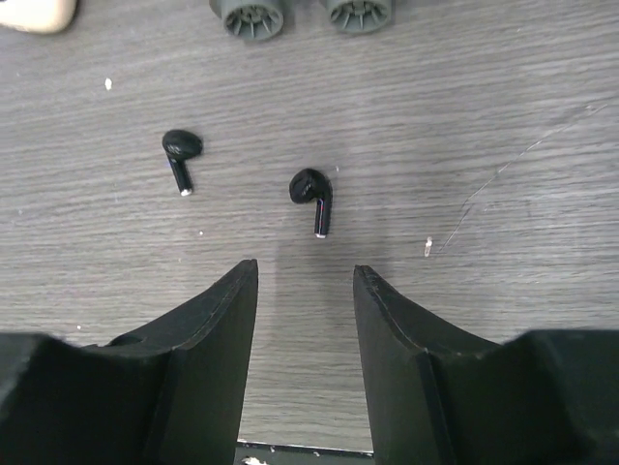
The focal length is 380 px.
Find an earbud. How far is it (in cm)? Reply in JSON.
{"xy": [310, 184], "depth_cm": 16.8}
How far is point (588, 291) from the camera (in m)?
0.154
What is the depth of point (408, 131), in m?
0.168
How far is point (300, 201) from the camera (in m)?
0.172
